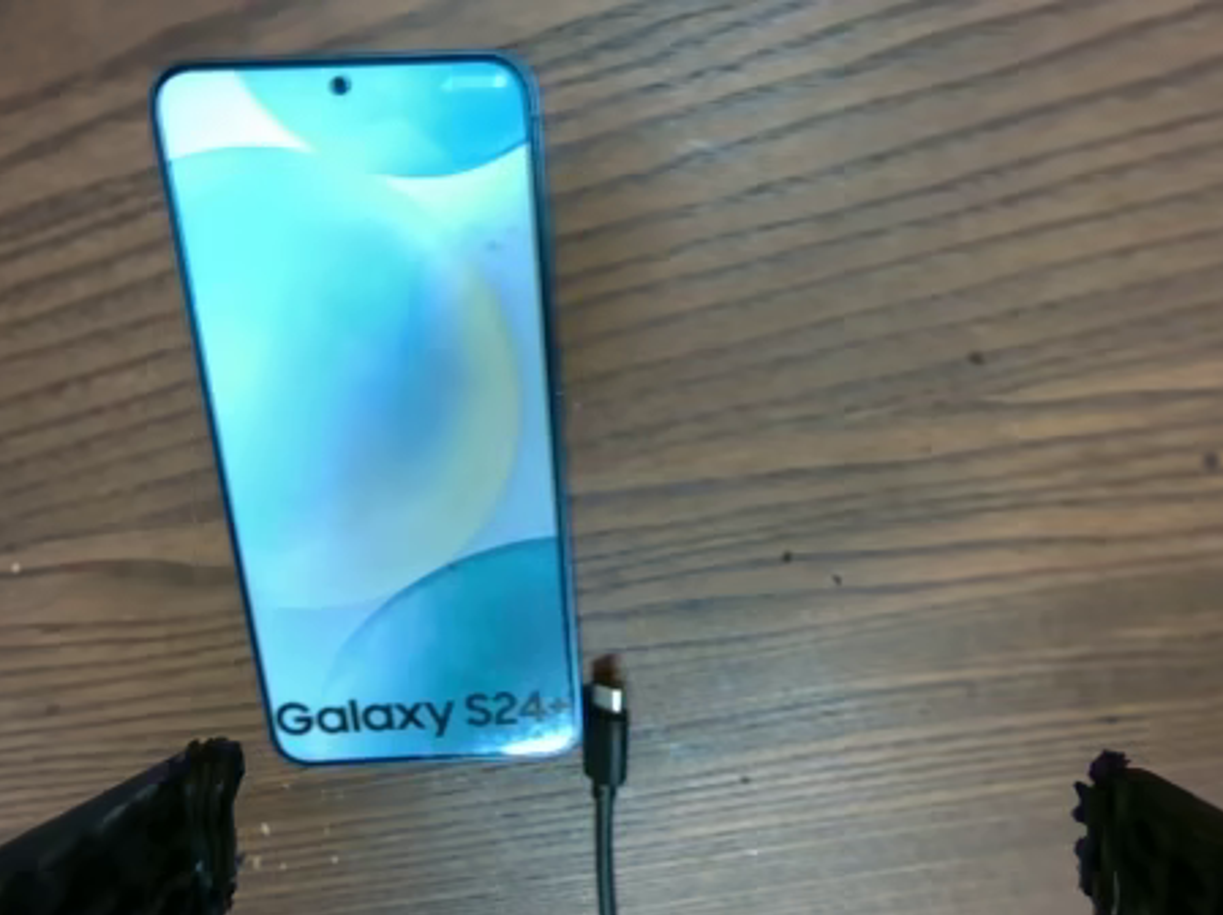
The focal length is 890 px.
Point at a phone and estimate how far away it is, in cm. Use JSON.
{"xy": [352, 164], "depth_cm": 17.4}
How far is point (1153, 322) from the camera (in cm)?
20.3
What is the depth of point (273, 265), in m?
0.18
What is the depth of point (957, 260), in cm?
19.6
